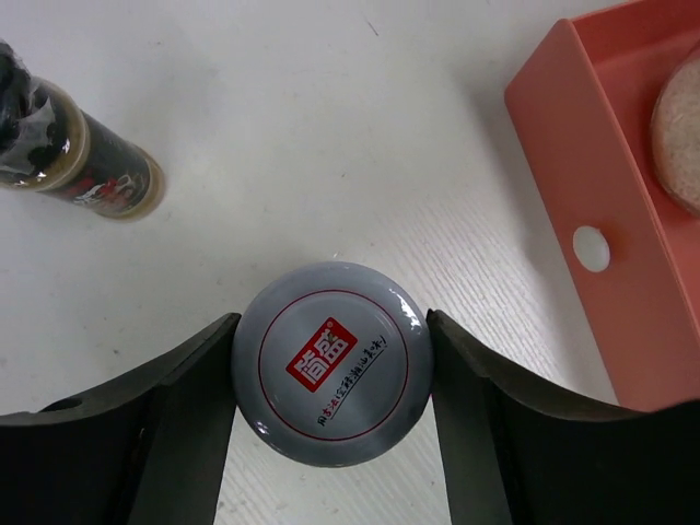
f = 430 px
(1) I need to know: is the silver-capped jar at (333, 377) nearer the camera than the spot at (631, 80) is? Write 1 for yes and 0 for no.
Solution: 1
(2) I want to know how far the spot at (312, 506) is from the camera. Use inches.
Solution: 8.5
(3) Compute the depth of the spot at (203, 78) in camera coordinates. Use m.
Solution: 0.227
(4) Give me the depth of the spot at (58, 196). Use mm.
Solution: 167
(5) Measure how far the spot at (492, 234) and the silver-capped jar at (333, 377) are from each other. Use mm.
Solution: 139
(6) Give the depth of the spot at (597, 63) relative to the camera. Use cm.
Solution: 22.9
